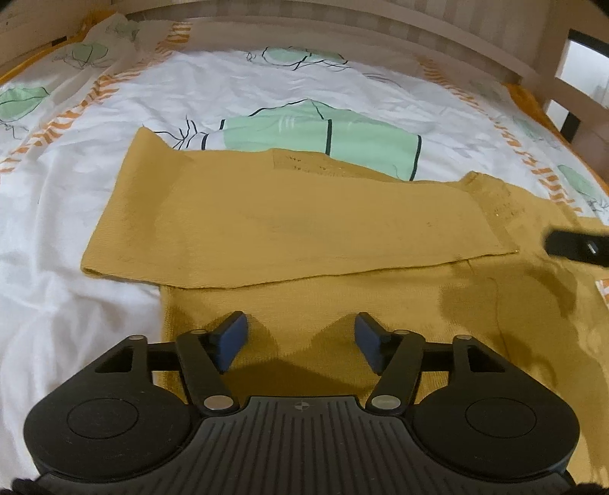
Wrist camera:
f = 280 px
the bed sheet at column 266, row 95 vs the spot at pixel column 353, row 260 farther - The bed sheet at column 266, row 95
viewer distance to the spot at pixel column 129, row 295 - 14 cm
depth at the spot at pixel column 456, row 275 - 17 cm
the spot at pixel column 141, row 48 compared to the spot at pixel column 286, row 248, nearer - The spot at pixel column 286, row 248
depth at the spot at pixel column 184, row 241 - 16 cm
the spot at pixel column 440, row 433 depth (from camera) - 5 cm
